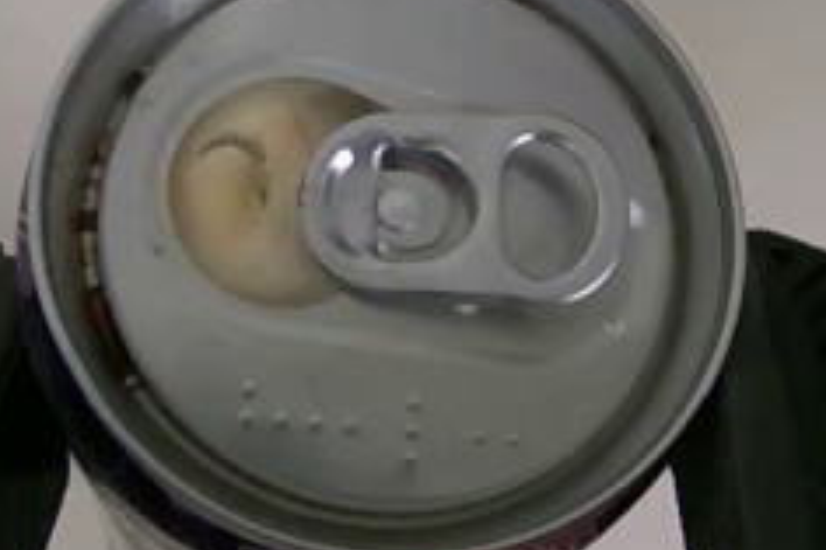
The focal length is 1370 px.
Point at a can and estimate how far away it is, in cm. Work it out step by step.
Location: (379, 215)
Edge pixels: (58, 404), (706, 94)
Size in pixels = sqrt((706 - 58)^2 + (404 - 94)^2) = 718 px
Actual size: about 5.8 cm
Distance = focal length * actual size / size in pixels = 1370 * 5.8 / 718 = 11.1 cm
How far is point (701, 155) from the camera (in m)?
0.115
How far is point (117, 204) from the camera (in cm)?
10.6
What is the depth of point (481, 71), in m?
0.116
